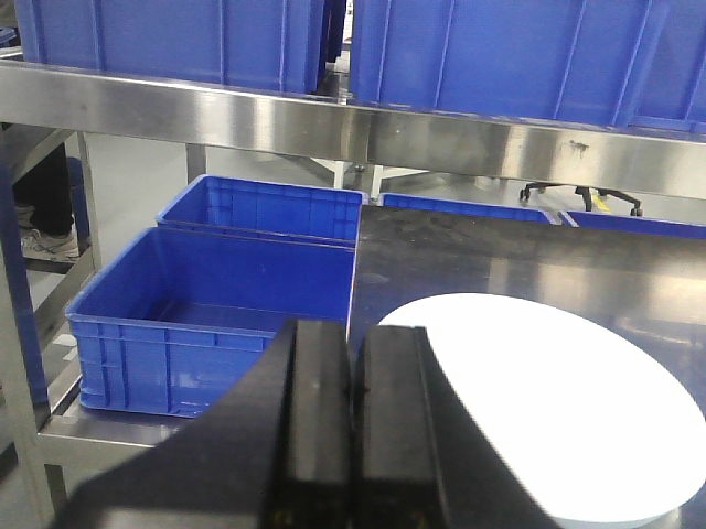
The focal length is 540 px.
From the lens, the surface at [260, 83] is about 22.7 inches away.
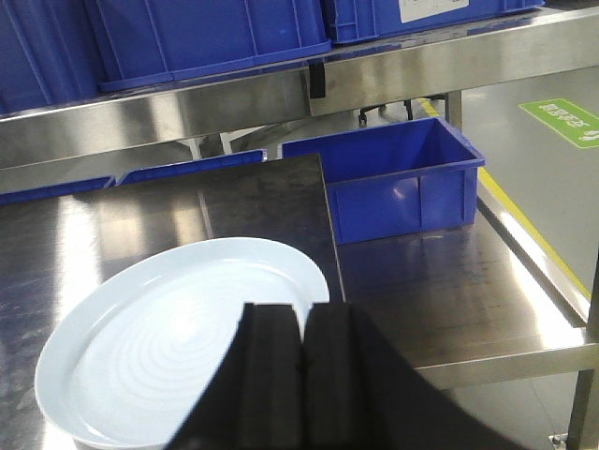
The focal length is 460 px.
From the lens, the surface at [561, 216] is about 65.4 inches away.
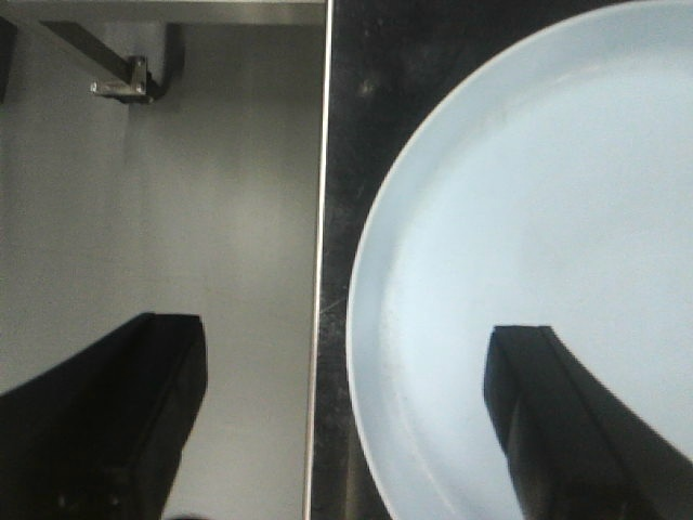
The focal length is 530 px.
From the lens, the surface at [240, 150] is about 40.5 inches away.
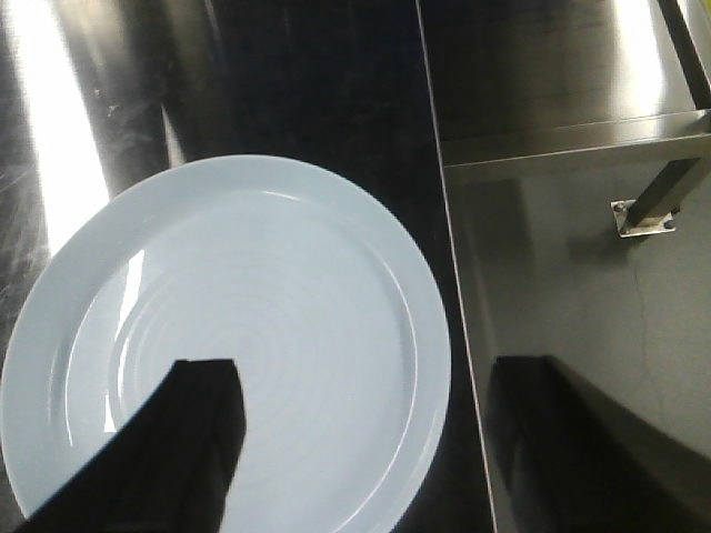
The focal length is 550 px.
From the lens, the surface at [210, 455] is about 3.6 inches away.
